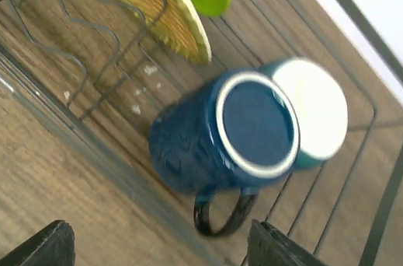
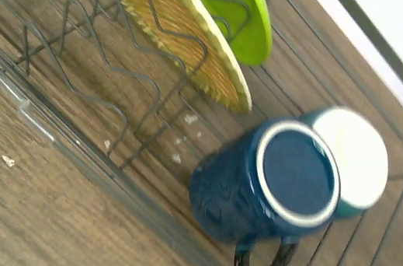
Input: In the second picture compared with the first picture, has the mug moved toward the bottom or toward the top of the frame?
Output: toward the bottom
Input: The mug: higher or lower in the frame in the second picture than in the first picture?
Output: lower
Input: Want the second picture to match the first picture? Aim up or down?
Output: down
